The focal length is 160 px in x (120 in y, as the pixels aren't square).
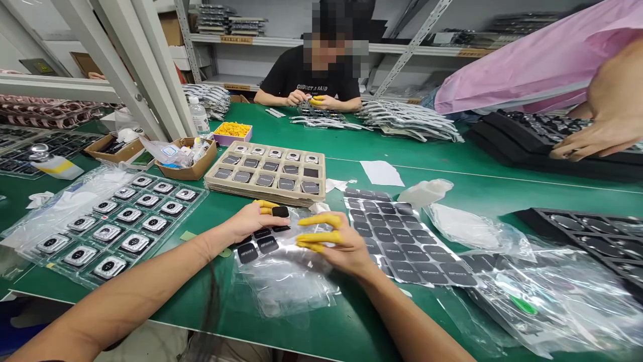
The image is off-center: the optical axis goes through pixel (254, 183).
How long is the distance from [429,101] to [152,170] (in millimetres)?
1443

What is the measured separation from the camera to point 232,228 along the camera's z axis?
11.59 inches

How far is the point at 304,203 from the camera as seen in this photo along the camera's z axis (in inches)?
15.56

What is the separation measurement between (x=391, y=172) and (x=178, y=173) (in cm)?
66.5

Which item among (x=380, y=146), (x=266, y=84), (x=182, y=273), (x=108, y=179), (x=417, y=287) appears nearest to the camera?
(x=182, y=273)

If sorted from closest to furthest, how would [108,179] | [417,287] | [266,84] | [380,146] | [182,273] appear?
[182,273]
[417,287]
[108,179]
[380,146]
[266,84]

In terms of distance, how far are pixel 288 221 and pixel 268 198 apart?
0.10 meters

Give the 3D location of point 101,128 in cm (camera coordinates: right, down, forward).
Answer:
(-62.0, -29.7, 64.6)

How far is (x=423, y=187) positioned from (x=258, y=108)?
865 mm

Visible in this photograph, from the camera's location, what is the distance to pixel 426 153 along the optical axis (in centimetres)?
65.8

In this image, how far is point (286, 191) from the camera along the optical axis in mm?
375

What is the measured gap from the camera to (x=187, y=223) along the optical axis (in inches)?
15.09

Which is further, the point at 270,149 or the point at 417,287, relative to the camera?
the point at 270,149

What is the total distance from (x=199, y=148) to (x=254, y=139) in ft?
1.03

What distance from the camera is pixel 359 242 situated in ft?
0.79

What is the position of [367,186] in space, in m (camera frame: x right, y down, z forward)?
(0.344, 0.010, 0.486)

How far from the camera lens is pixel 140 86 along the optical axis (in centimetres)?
43.7

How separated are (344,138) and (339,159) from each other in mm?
191

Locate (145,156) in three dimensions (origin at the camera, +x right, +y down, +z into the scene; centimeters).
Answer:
(-36.1, -11.9, 52.6)

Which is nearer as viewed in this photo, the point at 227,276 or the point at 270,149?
the point at 227,276

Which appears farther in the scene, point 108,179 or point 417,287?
point 108,179

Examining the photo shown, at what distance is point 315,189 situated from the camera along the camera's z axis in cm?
38.2

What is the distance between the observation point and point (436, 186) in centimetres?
37.6
